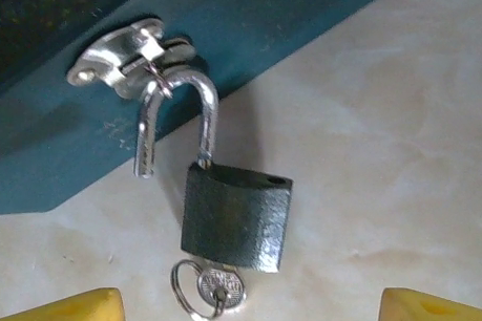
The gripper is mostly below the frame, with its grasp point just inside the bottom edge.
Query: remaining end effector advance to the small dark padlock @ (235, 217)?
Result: roughly 30 millimetres
